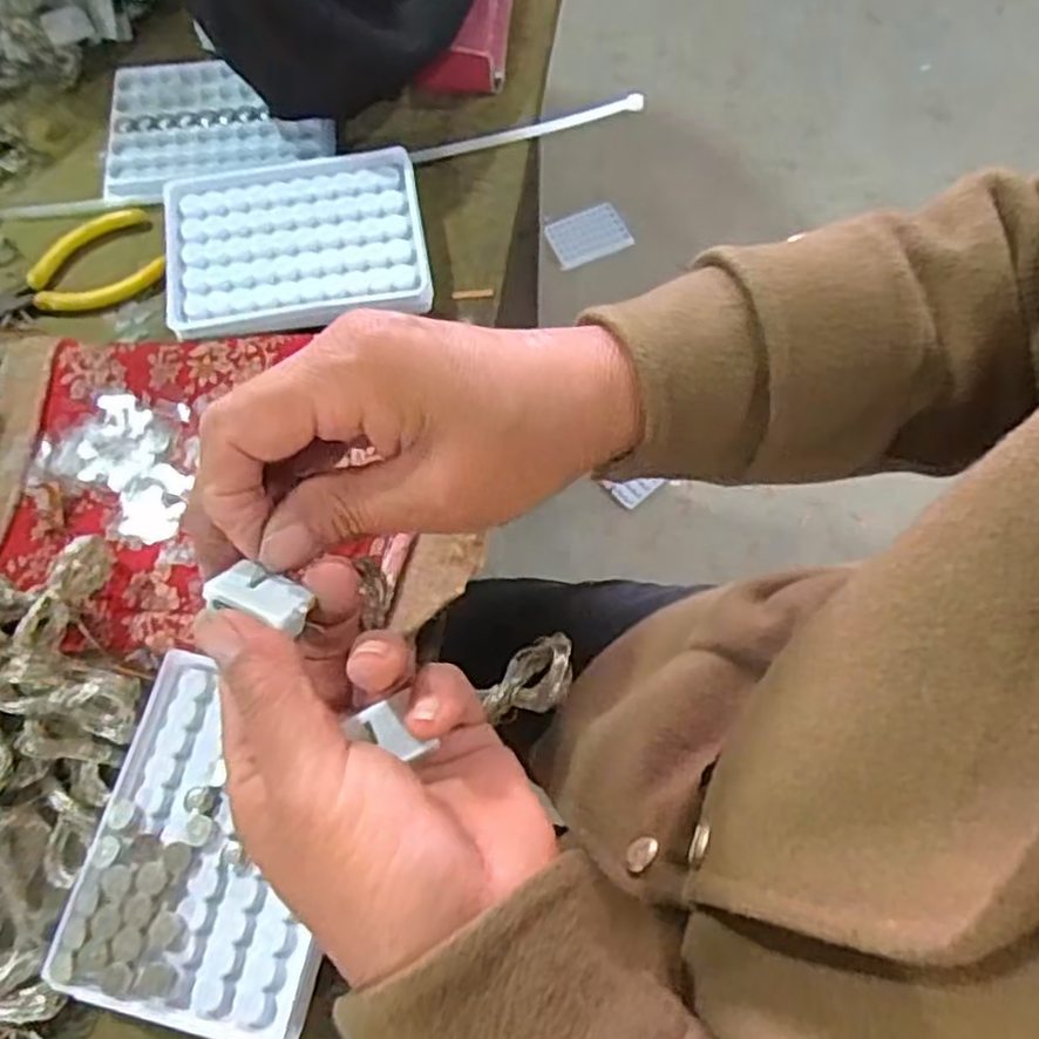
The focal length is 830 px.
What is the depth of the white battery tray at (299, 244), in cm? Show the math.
Opposite edges: (165, 263), (423, 228)
Physical size ≈ 13.6 cm
Size in the image = √((423 − 165)² + (263 − 228)²) = 260 px
Depth = focal length × physical size ÷ size in the image = 830 × 13.6 ÷ 260 = 43.4 cm
